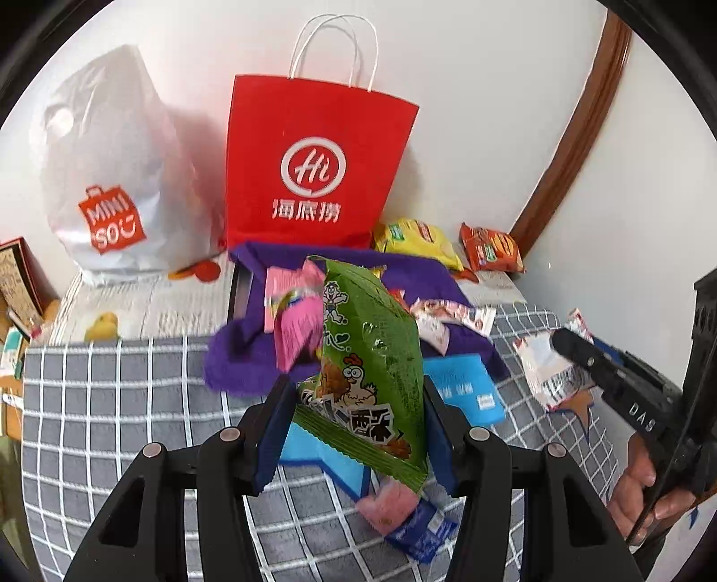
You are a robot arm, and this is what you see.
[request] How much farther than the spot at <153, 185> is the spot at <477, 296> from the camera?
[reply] 26.0 cm.
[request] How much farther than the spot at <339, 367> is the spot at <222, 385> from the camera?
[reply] 15.6 cm.
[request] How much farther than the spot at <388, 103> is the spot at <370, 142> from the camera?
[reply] 4.1 cm.
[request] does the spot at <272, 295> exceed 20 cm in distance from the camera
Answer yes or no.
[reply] Yes.
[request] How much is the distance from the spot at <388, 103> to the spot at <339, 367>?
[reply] 32.7 cm.
